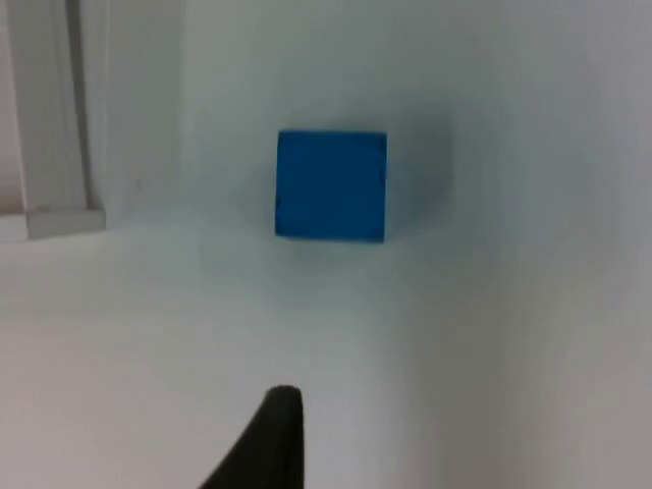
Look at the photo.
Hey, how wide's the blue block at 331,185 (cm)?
4.9 cm
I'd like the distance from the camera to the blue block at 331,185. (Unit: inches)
11.0 in
